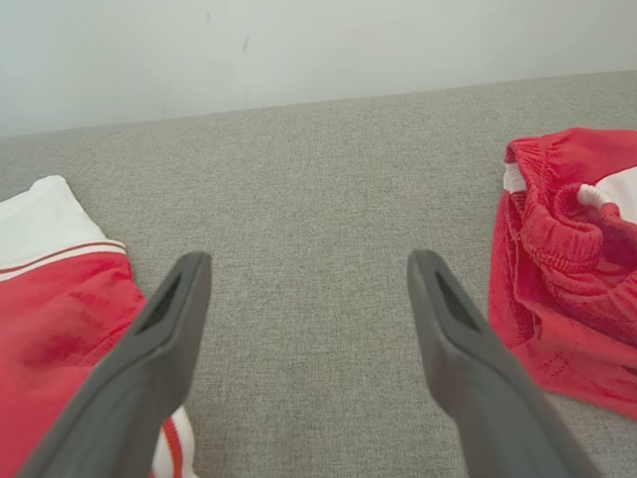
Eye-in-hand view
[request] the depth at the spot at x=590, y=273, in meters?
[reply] Around 0.197 m
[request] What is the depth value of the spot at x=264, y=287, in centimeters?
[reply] Around 25.6 cm
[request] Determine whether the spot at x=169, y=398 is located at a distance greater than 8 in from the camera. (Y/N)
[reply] N
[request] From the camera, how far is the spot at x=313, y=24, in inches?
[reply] Around 19.9 in
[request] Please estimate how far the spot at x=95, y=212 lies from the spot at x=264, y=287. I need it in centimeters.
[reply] Around 13.8 cm
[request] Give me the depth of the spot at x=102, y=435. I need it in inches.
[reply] Around 2.6 in
